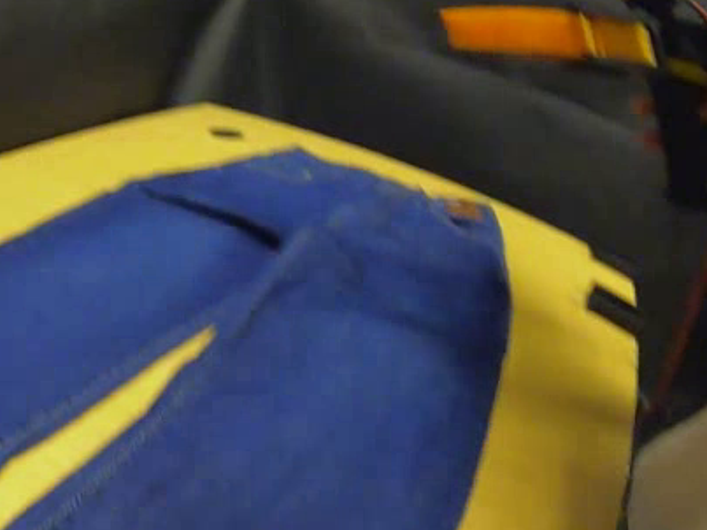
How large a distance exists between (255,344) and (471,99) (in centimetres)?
68.9

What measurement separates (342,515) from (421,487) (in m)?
0.057

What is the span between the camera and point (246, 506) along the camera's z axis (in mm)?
247

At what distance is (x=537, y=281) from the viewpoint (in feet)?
1.925

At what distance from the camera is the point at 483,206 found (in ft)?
2.282

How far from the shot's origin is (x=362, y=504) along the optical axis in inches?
10.69

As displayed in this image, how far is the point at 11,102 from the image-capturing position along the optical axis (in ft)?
1.731

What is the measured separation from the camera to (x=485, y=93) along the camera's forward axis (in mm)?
882

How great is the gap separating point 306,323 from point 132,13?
0.525 metres

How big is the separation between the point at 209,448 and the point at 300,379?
0.292 feet

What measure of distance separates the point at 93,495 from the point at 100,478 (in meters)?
0.012

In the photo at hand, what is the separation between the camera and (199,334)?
35.2 cm

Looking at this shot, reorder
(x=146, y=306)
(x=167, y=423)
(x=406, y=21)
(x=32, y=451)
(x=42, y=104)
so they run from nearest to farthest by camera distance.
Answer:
(x=32, y=451) → (x=167, y=423) → (x=146, y=306) → (x=42, y=104) → (x=406, y=21)

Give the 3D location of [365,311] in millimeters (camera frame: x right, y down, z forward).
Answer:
(10, 40, 441)

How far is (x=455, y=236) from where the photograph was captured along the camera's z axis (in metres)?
0.602

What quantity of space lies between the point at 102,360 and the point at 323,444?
143 millimetres

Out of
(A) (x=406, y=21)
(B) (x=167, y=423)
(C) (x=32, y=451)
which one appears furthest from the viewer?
(A) (x=406, y=21)

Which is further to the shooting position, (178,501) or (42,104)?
(42,104)

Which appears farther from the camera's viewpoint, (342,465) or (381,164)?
(381,164)

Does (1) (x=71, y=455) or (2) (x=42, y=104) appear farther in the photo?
(2) (x=42, y=104)

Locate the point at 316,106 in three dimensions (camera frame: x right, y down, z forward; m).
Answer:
(-0.038, -0.285, 0.882)

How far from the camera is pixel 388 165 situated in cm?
80.2

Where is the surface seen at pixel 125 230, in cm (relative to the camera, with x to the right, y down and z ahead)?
(-18.6, -3.5, 43.7)
